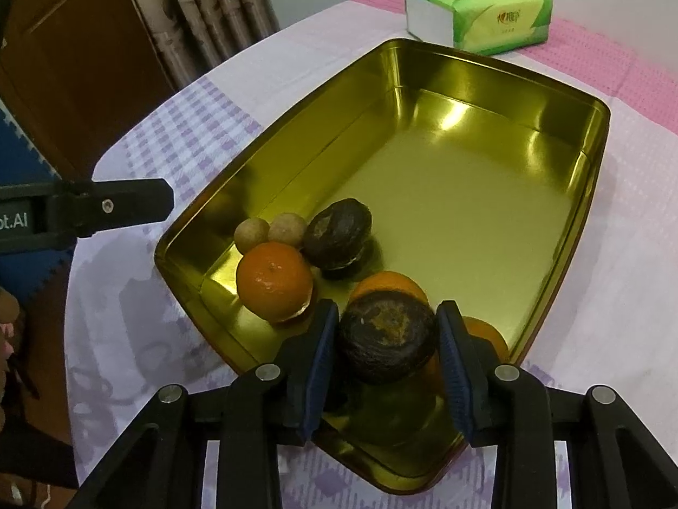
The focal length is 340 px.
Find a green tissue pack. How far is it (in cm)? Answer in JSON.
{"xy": [486, 13], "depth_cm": 25.4}
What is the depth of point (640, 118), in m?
0.226
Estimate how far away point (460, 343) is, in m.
0.092
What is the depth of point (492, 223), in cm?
18.9
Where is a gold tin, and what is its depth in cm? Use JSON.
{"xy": [274, 137], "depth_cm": 19.6}
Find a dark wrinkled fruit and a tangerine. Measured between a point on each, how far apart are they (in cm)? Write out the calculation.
Dark wrinkled fruit: pixel (338, 234), depth ≈ 16.3 cm
Tangerine: pixel (274, 281), depth ≈ 15.2 cm
Offset across the image ≈ 3.7 cm
Depth offset = 16.3 − 15.2 = 1.1 cm
Straight-line distance = √(offset across the image² + depth offset²) = √(3.7² + 1.1²) = 3.9 cm
